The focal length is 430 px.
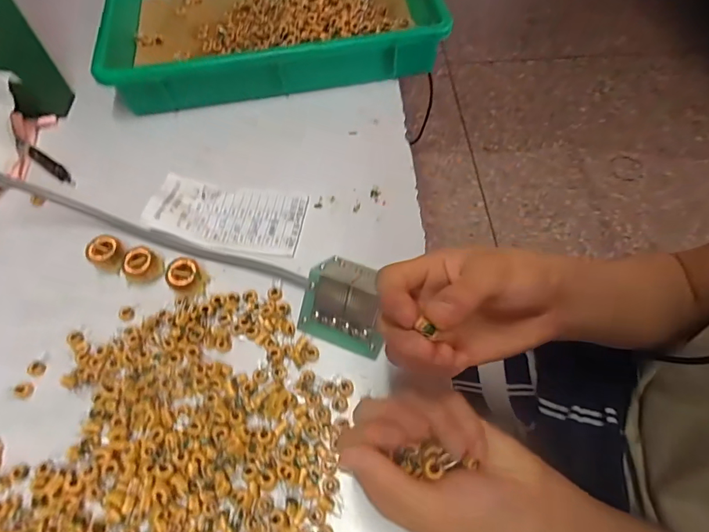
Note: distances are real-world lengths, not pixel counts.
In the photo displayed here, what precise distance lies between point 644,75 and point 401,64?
1.649 m

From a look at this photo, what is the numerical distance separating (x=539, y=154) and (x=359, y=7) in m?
1.094

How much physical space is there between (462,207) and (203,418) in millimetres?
1124

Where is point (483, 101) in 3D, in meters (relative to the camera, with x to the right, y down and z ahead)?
(0.458, -0.586, 1.543)

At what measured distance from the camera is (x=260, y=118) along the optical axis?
0.463 m

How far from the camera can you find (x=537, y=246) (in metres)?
1.255

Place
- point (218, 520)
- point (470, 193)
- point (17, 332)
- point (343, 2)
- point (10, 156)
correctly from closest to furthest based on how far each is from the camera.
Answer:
point (218, 520)
point (17, 332)
point (10, 156)
point (343, 2)
point (470, 193)

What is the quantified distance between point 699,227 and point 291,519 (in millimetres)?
1455

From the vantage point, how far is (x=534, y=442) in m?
0.519

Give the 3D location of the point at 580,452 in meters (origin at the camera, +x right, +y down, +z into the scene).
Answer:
(0.265, 0.219, 0.508)

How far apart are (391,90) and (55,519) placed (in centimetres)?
48.0

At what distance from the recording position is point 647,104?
60.79 inches

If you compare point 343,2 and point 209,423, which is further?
point 343,2

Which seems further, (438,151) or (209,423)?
(438,151)

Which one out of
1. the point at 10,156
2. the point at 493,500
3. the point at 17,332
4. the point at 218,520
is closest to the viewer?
the point at 493,500

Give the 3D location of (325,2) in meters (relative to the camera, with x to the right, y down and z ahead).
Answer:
(-0.032, -0.293, 0.482)

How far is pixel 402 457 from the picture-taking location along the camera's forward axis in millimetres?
236

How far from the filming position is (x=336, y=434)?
11.92 inches

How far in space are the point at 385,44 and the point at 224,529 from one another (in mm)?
444

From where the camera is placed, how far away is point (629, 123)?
1.496 m

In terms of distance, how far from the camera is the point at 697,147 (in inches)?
57.77

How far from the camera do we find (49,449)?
0.308 metres
